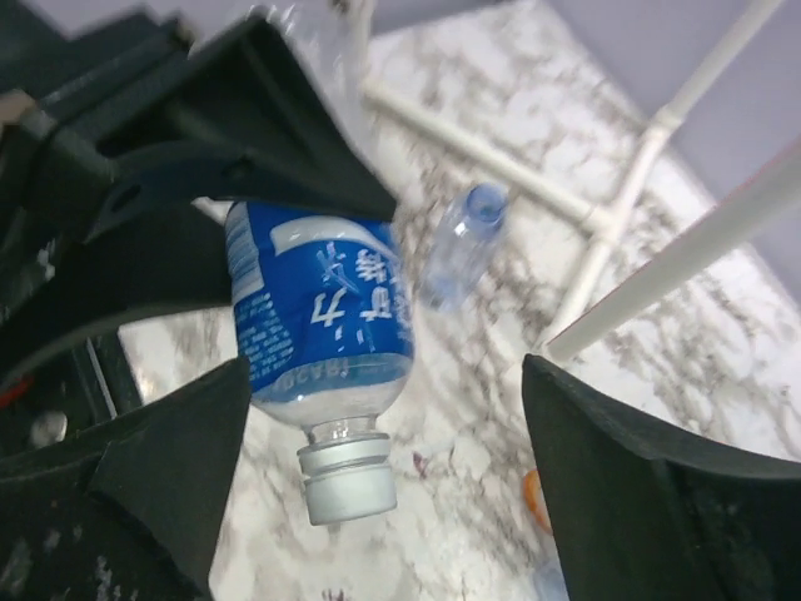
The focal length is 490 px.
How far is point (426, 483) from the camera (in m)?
0.467
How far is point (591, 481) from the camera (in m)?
0.090
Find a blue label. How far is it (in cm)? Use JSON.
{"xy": [321, 303], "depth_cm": 14.8}
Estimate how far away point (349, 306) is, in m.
0.148
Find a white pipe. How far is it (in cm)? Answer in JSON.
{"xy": [771, 190], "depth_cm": 23.2}
